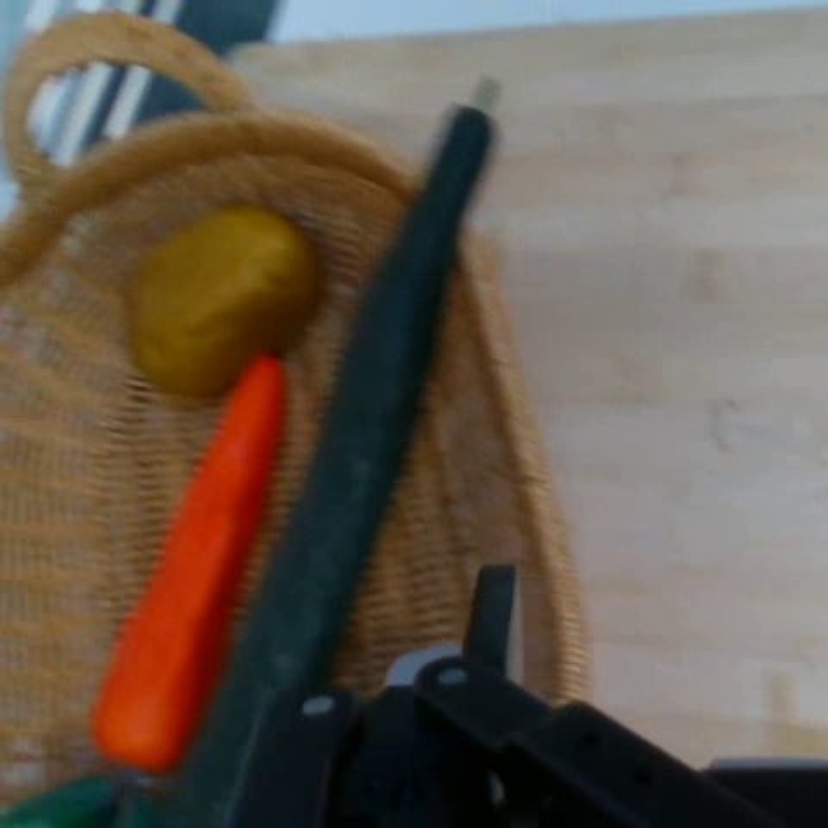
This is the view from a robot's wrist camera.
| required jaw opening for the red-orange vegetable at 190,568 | 3.4 cm |
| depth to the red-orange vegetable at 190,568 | 41.7 cm |
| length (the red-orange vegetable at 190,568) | 17.2 cm |
